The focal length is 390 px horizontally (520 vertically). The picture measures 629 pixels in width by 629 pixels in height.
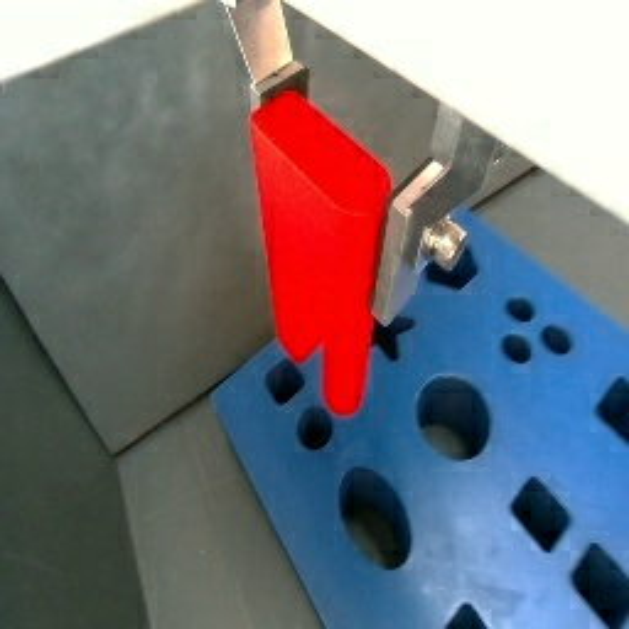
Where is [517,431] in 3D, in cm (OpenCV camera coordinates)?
(12.0, 4.9, 21.8)

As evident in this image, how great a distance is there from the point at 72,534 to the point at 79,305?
0.118 meters

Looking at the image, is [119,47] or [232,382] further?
[119,47]

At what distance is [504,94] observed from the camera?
0.068 meters

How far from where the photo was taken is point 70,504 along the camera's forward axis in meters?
0.226

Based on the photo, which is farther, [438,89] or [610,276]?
[610,276]

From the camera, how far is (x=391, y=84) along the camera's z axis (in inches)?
13.57

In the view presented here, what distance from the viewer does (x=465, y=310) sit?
10.39 inches

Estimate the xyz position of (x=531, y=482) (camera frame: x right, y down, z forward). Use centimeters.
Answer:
(12.3, 6.8, 20.8)

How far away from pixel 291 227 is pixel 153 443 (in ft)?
0.711

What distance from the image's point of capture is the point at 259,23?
12.4cm

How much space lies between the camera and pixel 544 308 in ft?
0.846

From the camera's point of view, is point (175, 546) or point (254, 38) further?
point (175, 546)

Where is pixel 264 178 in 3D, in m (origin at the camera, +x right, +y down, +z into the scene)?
(-0.015, -0.037, 0.136)

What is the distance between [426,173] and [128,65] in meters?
0.260

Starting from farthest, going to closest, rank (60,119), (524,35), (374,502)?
(60,119) > (374,502) > (524,35)

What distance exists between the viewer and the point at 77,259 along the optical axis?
273mm

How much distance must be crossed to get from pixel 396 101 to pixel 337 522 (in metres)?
0.277

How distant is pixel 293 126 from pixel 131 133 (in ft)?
0.673

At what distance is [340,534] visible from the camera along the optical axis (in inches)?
7.91

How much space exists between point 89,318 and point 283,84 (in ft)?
0.705

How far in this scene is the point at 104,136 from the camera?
10.83 inches

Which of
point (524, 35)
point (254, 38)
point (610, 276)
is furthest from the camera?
point (610, 276)
